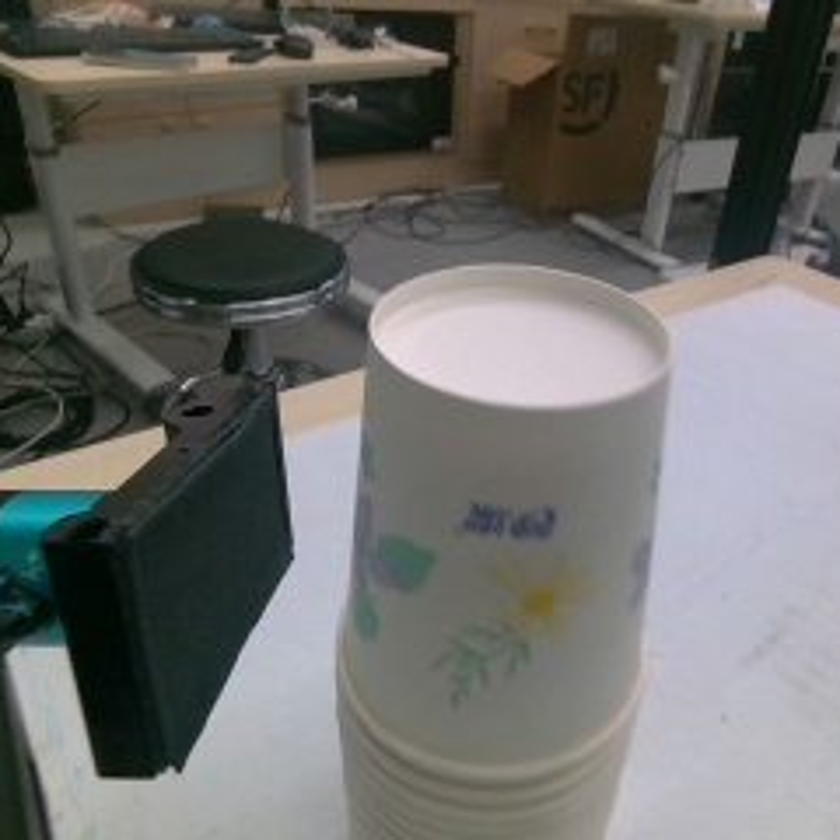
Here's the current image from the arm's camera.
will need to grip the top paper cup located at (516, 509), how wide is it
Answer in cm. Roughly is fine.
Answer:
About 5 centimeters
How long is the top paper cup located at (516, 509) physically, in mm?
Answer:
About 97 millimeters
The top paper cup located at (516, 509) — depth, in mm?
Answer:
About 120 millimeters
